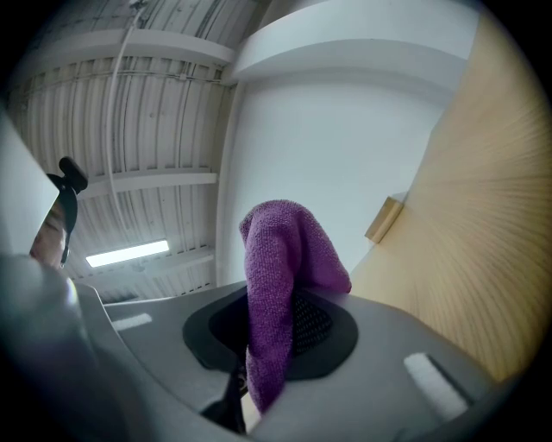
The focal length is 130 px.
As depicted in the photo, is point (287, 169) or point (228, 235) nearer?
point (287, 169)

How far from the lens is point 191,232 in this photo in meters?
2.16

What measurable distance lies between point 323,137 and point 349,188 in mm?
376

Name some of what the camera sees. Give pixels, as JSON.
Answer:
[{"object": "cloth", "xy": [278, 277]}]

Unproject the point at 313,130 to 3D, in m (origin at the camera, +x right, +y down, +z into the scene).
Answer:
(0.278, -0.588, 0.797)

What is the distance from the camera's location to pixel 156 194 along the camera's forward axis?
57.67 inches

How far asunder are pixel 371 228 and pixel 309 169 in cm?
56.4

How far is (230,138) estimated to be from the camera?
143.5 cm

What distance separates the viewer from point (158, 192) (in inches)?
58.09

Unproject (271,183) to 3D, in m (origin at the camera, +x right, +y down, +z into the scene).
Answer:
(-0.019, -0.296, 1.179)

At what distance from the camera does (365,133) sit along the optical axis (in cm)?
58.0

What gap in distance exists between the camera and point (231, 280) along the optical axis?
239.3cm

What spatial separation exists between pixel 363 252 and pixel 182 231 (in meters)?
2.53

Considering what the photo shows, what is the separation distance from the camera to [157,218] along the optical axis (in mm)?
1618

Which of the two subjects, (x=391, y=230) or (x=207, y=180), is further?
(x=207, y=180)

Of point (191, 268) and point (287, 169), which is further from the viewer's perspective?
point (191, 268)

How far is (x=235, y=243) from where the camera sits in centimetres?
191.5

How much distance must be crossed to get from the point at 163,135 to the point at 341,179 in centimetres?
196.5
